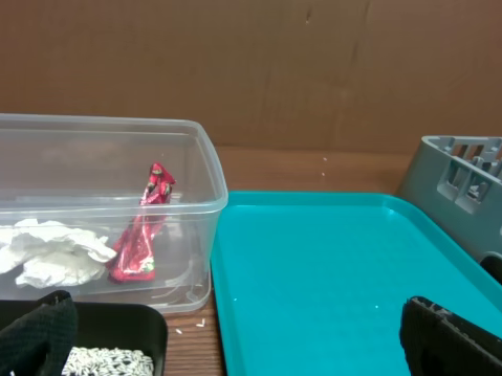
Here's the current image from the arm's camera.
Estimate the distance between the fingertips and the teal tray seen at x=326, y=257. (in millimetres) No need to be exact. Just the number.
307

What left/right and up/down correction puts the black tray seen at x=126, y=326 dead ahead of the jaws (millimetres)? No need to be exact.
left 82, then down 126

Distance from the jaw tips to the black tray seen at x=126, y=326 along the approach axis (millimetres)? No need to be exact. Just the number.
107

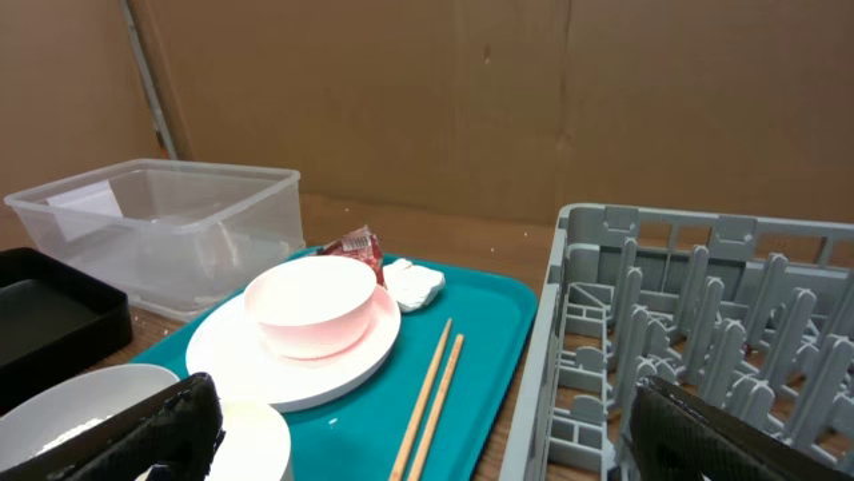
Estimate the distance between the fingertips and the teal tray seen at x=344, y=432. (in millimetres) No need to be exact. Just the number.
245

Distance from the jaw tips to the plate seen at x=256, y=376 along the approach axis (millimetres)? No need to be exact. Just the number.
208

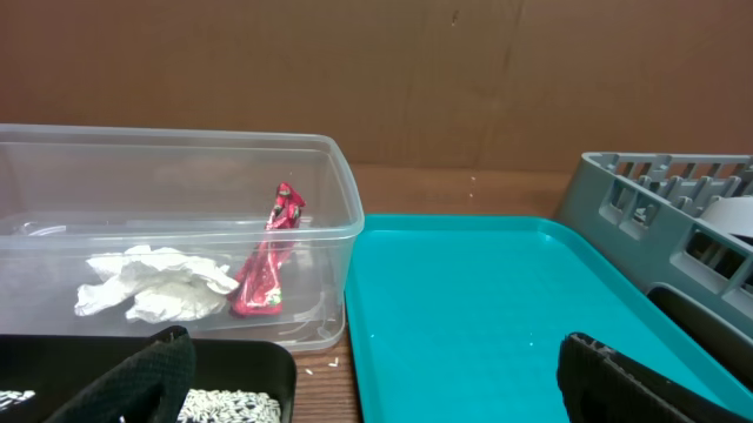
Estimate the distance between the fingertips and the teal tray seen at x=474, y=288. (in millimetres) No need to be exact. Just the number.
307

Distance from the jaw tips to the black tray seen at x=51, y=364 along the approach axis (millimetres)? No need to be exact. Just the number.
98

